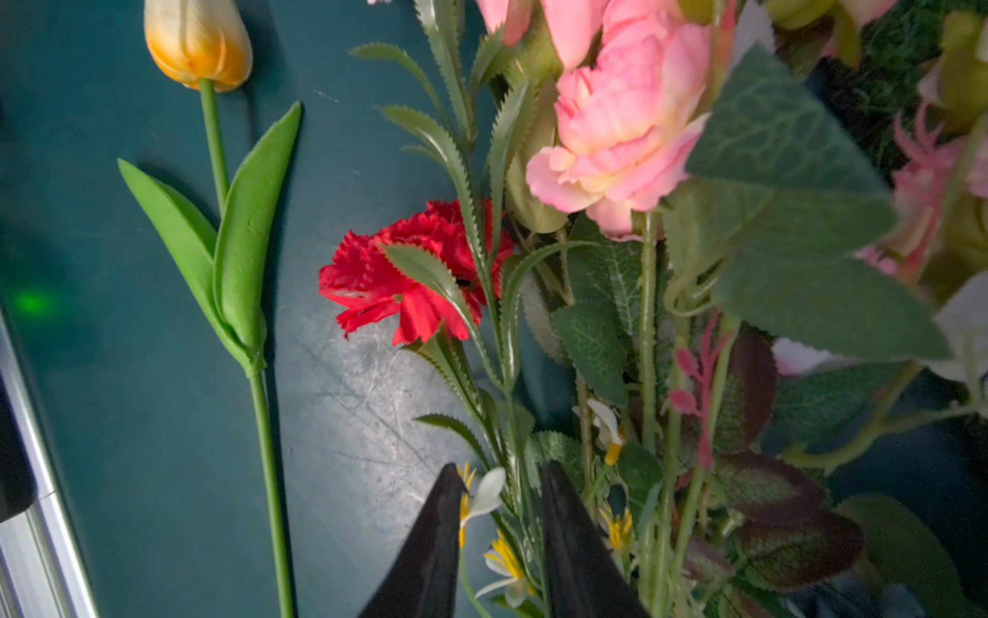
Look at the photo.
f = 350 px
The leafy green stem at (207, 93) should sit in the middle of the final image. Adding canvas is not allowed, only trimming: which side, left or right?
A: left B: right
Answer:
B
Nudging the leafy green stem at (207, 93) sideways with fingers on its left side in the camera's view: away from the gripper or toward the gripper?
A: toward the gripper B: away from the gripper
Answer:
A
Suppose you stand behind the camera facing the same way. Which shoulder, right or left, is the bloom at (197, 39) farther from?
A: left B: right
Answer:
B
